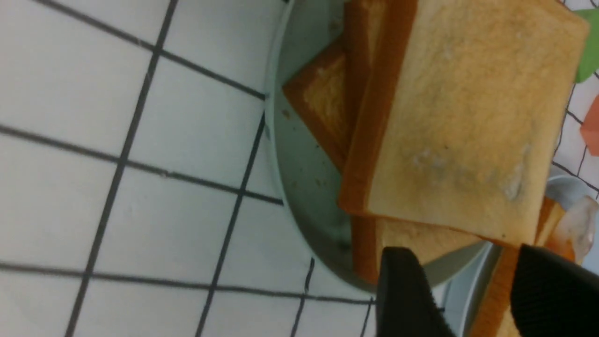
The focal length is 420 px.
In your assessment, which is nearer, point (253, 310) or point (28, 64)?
point (28, 64)

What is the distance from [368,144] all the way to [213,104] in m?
0.062

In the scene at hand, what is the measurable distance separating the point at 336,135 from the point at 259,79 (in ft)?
0.128

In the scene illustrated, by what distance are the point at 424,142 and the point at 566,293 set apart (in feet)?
0.247

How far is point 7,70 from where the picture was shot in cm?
12.7

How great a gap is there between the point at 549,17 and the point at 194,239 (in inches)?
6.48

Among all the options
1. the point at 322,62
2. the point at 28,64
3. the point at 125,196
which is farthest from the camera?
the point at 322,62

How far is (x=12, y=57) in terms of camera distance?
0.419 feet

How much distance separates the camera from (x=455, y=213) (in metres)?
0.178

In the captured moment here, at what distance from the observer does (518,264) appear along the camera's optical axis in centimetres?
11.7

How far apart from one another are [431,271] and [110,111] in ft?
0.591

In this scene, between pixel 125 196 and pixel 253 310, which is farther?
pixel 253 310

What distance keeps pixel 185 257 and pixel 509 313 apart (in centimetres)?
20.5

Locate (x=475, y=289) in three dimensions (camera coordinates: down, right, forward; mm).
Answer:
(75, 112, 274)

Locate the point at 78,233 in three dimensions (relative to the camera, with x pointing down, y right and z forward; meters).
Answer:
(0.020, -0.076, 0.145)

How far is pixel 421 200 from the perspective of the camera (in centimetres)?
16.5

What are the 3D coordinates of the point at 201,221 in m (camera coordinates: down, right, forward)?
(0.019, -0.040, 0.170)

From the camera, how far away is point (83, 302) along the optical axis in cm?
14.9

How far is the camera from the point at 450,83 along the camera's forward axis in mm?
160

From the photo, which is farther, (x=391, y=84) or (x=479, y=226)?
(x=479, y=226)

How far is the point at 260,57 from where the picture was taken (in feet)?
0.570

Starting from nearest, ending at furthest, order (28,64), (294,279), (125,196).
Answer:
1. (28,64)
2. (125,196)
3. (294,279)

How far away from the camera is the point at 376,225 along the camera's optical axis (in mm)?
178
